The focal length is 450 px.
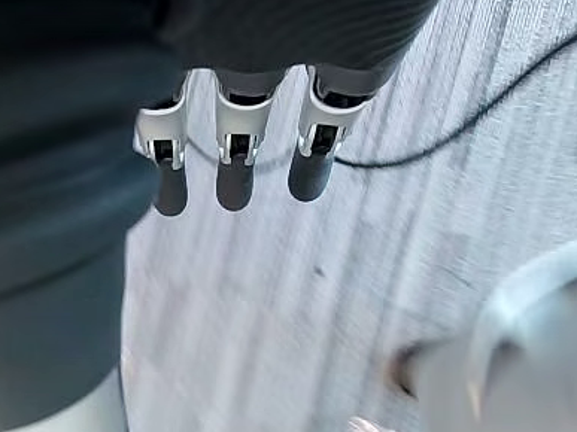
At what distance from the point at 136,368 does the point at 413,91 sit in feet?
1.69

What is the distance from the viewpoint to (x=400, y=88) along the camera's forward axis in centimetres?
58.5

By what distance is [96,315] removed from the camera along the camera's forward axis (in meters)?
0.06

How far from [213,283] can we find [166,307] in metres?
0.08

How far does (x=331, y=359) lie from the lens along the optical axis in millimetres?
554

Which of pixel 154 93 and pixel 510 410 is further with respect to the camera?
pixel 510 410

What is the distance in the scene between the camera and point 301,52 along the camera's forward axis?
87mm

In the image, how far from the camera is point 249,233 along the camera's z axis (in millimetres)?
604

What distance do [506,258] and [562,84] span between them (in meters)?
0.19

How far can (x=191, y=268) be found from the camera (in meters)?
0.62

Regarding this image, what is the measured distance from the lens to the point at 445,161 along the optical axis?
560mm

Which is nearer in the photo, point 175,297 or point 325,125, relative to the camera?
point 325,125

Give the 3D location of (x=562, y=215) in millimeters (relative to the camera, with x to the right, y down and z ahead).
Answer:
(276, 2, 524)

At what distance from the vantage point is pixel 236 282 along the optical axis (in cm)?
59.8

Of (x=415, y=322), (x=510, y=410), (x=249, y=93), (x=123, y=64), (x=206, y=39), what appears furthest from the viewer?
(x=415, y=322)

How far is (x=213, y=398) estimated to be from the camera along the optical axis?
582 millimetres

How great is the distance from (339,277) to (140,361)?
307 mm

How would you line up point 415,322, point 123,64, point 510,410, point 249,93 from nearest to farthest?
point 123,64 → point 249,93 → point 510,410 → point 415,322

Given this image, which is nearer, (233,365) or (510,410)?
(510,410)

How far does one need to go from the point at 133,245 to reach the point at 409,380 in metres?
0.41

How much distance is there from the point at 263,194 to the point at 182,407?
312 millimetres

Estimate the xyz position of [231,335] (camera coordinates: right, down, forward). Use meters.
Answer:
(-0.074, 0.160, 0.588)

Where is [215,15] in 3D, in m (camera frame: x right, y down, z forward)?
(-0.011, -0.031, 0.072)
